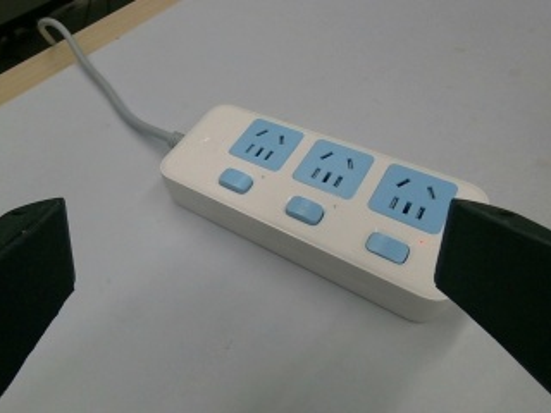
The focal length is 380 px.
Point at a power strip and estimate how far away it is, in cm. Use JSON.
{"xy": [341, 207], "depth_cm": 18.8}
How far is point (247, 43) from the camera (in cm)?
33.4
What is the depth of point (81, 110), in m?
0.317
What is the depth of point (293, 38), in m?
0.327
